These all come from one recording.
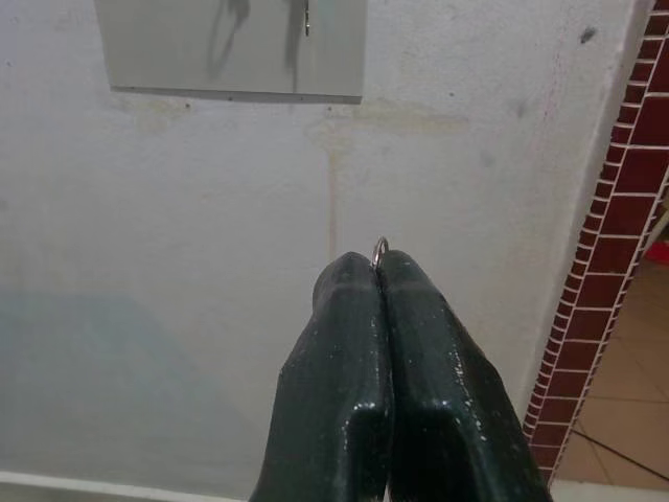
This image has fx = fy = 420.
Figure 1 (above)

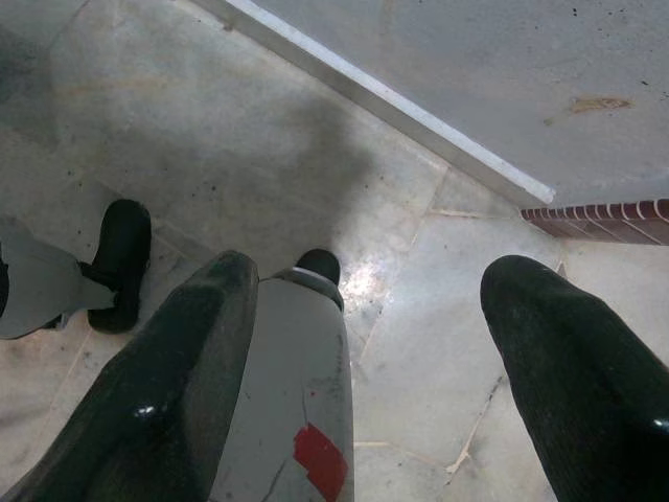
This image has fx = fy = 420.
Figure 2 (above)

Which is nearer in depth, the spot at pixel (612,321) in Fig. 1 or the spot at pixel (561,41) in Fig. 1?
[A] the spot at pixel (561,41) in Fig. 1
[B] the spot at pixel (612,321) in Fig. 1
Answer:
A
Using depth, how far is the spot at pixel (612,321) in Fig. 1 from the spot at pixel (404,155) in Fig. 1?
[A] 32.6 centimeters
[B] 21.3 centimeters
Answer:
A
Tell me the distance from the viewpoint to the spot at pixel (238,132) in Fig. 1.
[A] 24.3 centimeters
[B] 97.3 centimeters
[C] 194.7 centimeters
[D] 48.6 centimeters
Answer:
D
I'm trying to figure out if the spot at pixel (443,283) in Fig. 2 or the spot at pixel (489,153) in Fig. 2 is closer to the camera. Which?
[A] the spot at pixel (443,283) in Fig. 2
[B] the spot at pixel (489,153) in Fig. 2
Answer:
B
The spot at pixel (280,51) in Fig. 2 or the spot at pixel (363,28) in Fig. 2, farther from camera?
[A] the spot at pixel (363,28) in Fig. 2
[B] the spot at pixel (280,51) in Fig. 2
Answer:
B
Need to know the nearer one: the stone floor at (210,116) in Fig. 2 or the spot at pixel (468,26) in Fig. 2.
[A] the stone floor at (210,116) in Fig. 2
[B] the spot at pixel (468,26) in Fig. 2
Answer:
B
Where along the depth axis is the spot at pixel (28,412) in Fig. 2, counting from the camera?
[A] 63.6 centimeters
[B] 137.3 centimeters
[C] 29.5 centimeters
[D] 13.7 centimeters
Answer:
A
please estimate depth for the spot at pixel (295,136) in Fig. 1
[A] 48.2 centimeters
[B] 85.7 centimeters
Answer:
A
